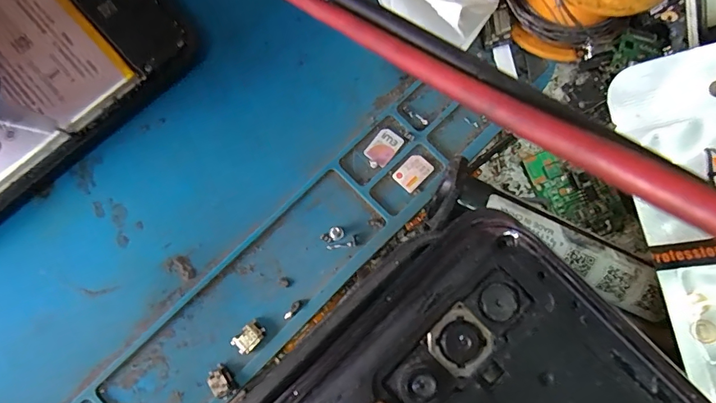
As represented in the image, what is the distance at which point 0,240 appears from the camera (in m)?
0.134

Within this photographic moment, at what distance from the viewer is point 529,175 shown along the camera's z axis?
0.144 m

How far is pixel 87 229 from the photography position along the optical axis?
13.7cm

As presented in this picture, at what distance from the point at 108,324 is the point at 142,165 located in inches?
2.07

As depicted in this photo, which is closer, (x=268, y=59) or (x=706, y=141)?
(x=706, y=141)

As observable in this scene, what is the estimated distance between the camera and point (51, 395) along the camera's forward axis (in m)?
0.127

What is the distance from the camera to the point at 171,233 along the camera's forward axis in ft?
0.453

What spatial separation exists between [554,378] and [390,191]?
0.085 m

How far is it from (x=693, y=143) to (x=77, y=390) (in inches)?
7.57

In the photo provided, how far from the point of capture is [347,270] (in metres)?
0.133

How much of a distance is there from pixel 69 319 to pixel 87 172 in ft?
0.158

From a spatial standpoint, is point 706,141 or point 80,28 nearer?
point 706,141

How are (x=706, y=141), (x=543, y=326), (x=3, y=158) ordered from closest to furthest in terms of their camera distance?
(x=543, y=326) → (x=706, y=141) → (x=3, y=158)

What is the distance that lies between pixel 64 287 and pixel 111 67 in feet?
0.240

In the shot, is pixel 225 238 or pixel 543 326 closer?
pixel 543 326

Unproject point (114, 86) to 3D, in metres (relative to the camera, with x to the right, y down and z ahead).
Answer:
(-0.080, -0.038, 0.137)

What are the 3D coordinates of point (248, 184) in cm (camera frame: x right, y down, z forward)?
(-3.7, -0.6, 14.2)

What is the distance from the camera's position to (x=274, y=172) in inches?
5.59

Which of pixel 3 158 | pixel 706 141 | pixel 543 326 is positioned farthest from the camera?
pixel 3 158

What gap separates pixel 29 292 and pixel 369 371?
0.413ft

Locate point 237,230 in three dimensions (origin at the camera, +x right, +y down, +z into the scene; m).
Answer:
(-0.040, 0.010, 0.138)

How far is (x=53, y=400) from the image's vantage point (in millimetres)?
127

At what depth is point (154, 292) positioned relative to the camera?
0.436 ft
